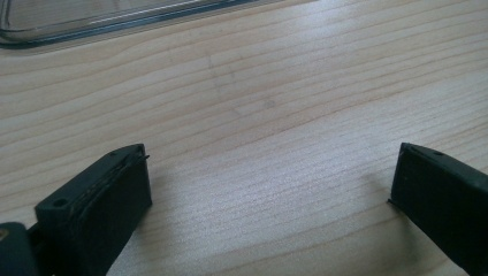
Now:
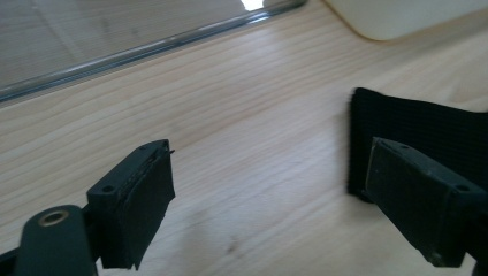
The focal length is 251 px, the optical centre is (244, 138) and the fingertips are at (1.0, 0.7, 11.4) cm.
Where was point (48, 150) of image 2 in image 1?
[104, 109]
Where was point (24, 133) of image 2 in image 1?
[78, 85]
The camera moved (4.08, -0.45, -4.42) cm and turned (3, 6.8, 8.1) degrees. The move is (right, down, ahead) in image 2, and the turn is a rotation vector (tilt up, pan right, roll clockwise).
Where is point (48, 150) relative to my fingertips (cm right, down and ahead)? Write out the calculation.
Match in image 1: (104, 109)
Lens distortion: small, but the shift is too small to rely on once the turn is undone
Depth ≈ 15.1 cm
Right of the camera = (x - centre x) × depth / focal length = (48 - 244) × 15.1 / 251 = -11.8 cm
Down from the camera = (y - centre y) × depth / focal length = (150 - 138) × 15.1 / 251 = 0.7 cm
Offset = (right, down, depth) - fingertips = (-11.8, 0.7, 15.1) - (1.0, 0.7, 11.4) = (-12.8, 0.0, 3.7) cm
Between the fingers? no
